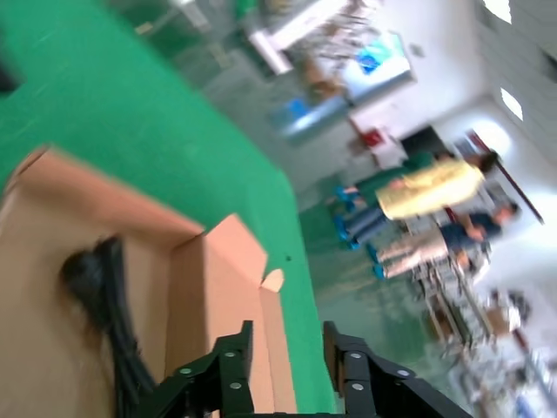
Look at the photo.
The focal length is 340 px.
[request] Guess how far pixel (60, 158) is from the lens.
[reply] 0.27 m
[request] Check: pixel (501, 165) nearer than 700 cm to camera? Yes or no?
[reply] Yes
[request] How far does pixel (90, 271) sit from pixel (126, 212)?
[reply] 0.07 m
